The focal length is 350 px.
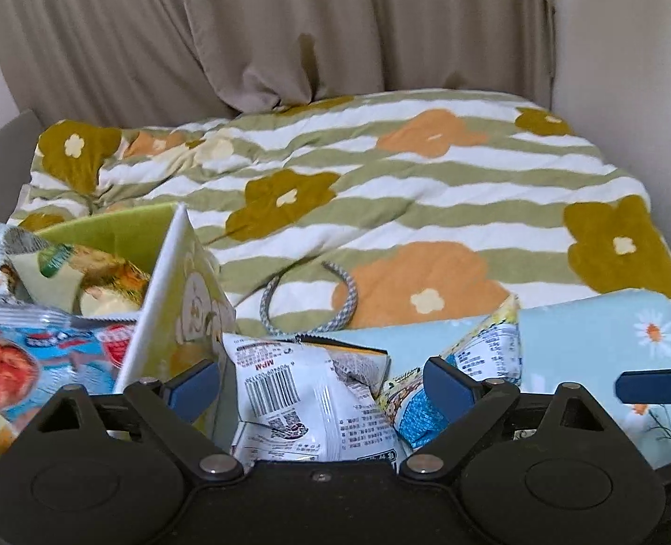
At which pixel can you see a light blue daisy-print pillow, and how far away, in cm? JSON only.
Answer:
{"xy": [609, 333], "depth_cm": 22.5}

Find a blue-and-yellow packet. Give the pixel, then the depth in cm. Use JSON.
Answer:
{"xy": [482, 356], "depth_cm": 16.6}

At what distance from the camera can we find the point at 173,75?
1053mm

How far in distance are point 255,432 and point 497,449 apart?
0.456ft

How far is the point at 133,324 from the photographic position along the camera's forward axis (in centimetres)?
15.3

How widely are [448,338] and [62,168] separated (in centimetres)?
115.3

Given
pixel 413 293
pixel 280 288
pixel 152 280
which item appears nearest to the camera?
pixel 152 280

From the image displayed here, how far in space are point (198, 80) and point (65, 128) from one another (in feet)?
1.682

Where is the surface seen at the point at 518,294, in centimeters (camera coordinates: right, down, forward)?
(27.8, 3.2, 47.9)

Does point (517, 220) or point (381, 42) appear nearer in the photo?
point (517, 220)

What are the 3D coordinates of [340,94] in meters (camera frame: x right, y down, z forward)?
(0.023, -0.627, 1.120)

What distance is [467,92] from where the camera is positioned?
1009 millimetres

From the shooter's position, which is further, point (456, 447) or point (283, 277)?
point (283, 277)

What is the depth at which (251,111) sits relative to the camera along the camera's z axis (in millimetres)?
1007

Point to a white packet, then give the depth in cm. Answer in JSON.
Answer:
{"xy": [299, 403], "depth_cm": 16.6}

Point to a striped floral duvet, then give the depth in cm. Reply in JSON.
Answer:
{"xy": [421, 183], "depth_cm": 67.2}

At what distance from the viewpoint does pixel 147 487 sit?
0.046 metres

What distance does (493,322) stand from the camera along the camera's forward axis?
17.7 centimetres

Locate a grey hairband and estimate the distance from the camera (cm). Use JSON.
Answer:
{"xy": [309, 295], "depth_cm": 54.1}

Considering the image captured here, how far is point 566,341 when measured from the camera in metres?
0.231

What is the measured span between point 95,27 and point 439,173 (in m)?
1.314

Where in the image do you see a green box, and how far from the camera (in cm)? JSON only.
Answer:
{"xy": [177, 295], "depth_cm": 18.1}

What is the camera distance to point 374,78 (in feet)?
3.633
